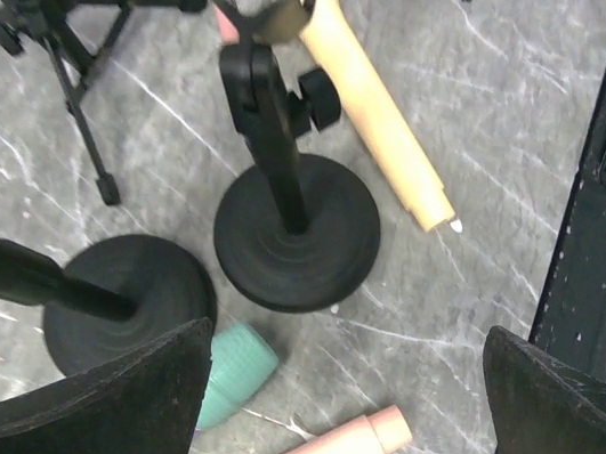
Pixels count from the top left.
quick check: the round-based stand at <295, 273> left or right of the tool tip
left
right shift needed to reach the clip stand at <130, 290>?
no
I need the approach-axis distance from the fingertips to the round-based stand at <295, 273>.
5.0 inches
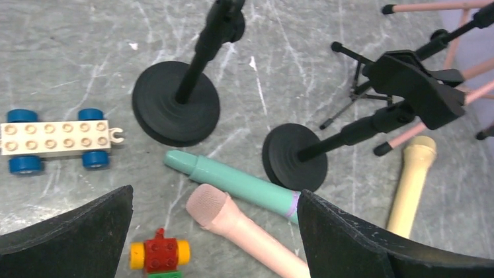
quick check: the round-based stand at <178, 124> left or right of the tool tip
left
right shift needed to reach the clip stand at <176, 102>?
no
I need the approach-axis distance from the fingertips to the teal microphone at <205, 170>.
4.9 inches
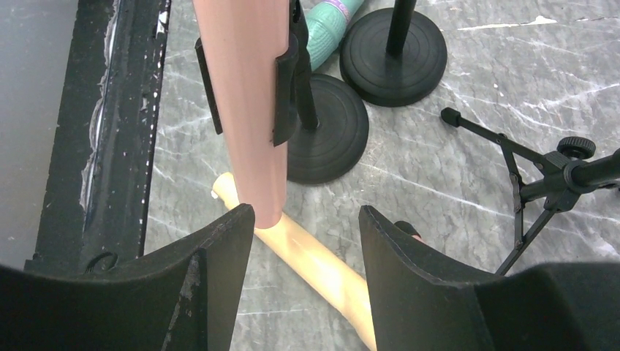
quick check: the round-based stand at <326, 149> left or right of the tool tip
right
I need the approach-axis distance from the fingertips to the round-based stand at <326, 149>.
5.3 inches
